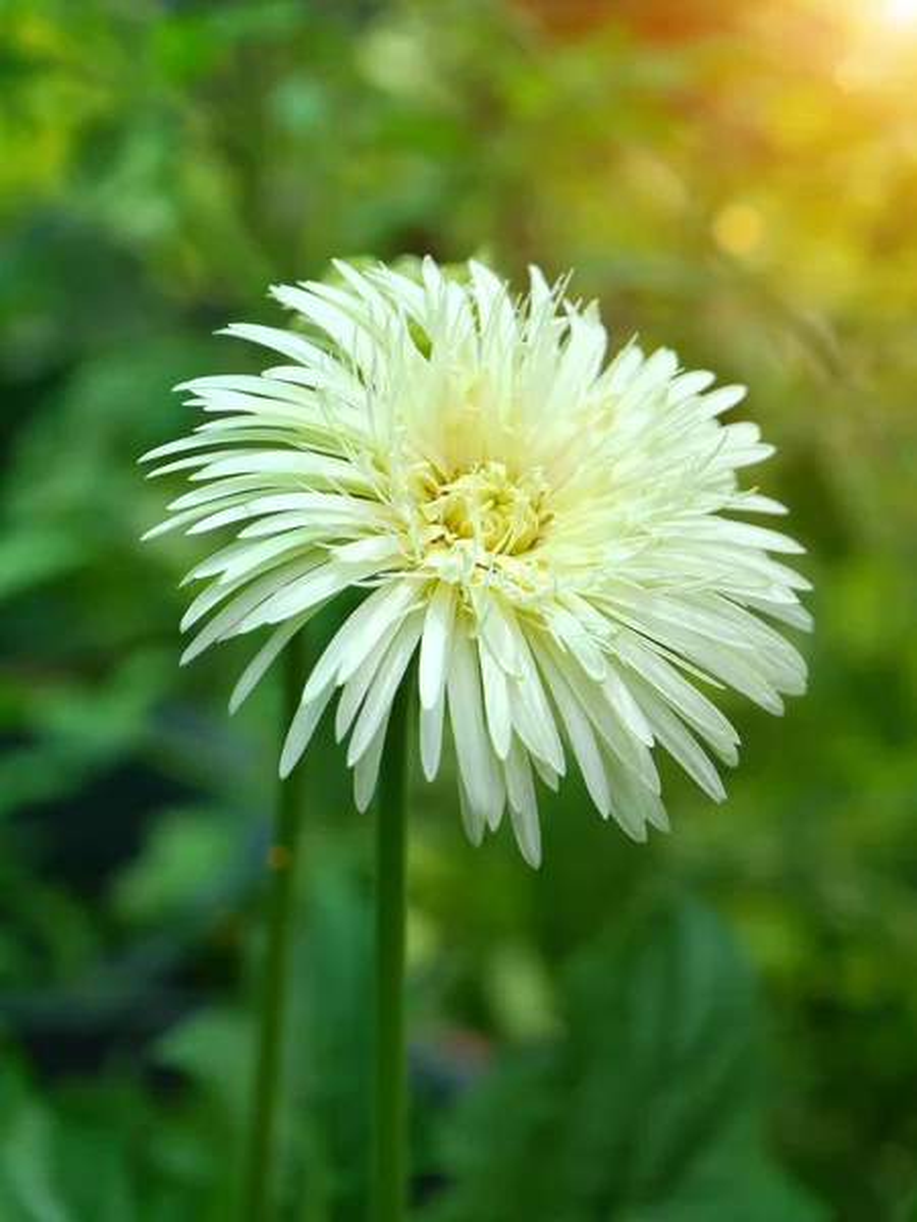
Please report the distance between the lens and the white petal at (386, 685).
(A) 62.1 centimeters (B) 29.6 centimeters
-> B
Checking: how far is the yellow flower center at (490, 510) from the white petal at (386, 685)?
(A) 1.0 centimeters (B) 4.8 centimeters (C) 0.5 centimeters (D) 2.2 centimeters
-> B
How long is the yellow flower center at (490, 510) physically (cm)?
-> 1.9 centimeters
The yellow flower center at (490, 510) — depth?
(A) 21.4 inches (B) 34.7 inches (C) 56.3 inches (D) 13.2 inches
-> D
